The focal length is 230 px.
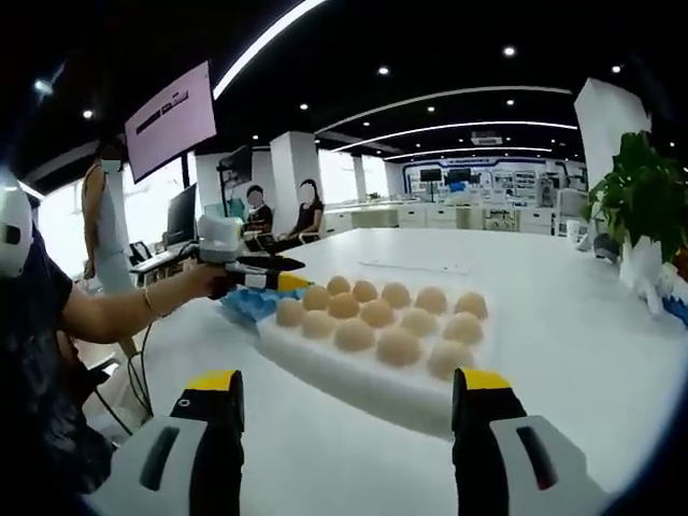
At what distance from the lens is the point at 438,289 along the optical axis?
286 millimetres

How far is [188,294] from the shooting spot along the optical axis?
312 mm

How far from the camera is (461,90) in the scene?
8.668 ft

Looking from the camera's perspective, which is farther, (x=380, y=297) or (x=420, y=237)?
(x=420, y=237)

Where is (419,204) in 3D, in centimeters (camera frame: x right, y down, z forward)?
(93.0, -79.3, 275.3)

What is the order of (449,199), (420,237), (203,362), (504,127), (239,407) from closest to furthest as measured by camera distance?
(239,407) → (203,362) → (420,237) → (449,199) → (504,127)

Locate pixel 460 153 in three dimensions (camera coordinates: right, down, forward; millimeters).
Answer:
(3264, -3269, 5391)

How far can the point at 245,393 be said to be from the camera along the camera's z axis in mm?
208

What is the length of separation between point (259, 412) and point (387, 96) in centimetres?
443.9

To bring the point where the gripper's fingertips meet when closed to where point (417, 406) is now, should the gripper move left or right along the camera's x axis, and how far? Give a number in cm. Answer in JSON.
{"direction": "right", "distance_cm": 4.7}

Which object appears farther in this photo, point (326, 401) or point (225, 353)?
point (225, 353)

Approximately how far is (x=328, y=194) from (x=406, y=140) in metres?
2.684

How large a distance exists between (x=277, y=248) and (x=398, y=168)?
4553 mm

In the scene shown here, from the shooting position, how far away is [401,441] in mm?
141

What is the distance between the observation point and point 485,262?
1.692ft

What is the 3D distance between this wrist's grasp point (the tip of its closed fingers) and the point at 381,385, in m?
0.074

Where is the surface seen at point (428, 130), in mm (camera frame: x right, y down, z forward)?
(2097, -3526, 4874)

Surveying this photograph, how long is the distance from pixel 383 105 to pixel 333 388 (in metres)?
4.682

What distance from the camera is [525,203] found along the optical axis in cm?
211.9

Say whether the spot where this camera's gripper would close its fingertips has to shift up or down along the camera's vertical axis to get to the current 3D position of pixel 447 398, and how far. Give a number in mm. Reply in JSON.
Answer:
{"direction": "down", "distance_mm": 48}

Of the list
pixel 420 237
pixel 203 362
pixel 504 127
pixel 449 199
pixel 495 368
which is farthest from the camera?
pixel 504 127

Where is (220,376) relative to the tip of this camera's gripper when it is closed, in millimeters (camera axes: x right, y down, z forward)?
(-72, -2, -40)

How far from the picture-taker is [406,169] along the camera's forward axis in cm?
574.8

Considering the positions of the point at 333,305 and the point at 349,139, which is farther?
the point at 349,139

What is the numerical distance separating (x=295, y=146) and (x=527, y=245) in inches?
179.49

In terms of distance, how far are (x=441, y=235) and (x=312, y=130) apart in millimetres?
4653

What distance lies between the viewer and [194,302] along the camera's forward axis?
1.611 ft
